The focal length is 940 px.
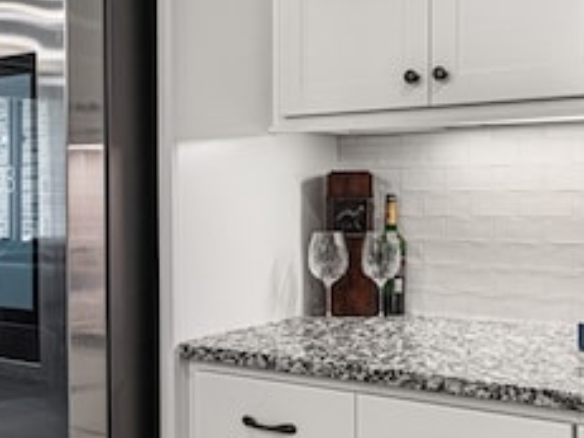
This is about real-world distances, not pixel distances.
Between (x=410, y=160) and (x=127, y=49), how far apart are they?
0.82m

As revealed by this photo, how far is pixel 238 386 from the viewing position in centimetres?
198

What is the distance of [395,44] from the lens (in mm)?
2083

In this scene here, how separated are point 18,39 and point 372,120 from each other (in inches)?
31.0

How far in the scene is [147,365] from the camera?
6.86ft

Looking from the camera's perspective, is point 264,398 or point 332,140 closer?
point 264,398

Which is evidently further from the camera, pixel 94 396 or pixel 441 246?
pixel 441 246

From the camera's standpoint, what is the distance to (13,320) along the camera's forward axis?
79.7 inches

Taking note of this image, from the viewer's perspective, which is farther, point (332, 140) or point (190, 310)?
point (332, 140)

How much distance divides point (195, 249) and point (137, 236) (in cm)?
13

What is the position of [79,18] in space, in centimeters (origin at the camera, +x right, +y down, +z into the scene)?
(-43, -41, 193)

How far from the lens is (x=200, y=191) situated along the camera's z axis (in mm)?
2079

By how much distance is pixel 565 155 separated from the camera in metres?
2.20

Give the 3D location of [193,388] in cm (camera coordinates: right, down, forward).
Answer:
(-21, 37, 205)

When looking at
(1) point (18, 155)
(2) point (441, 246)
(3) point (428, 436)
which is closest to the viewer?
(3) point (428, 436)

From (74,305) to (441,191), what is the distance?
3.22 ft

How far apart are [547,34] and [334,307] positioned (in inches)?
34.9

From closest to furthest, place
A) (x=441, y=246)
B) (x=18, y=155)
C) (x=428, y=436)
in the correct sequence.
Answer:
1. (x=428, y=436)
2. (x=18, y=155)
3. (x=441, y=246)

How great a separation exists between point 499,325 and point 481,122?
0.54m

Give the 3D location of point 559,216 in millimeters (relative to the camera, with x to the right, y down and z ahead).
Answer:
(638, -6, 2205)

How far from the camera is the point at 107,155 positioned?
1963 millimetres

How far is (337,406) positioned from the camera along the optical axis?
183cm

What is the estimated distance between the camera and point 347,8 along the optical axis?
2.15m
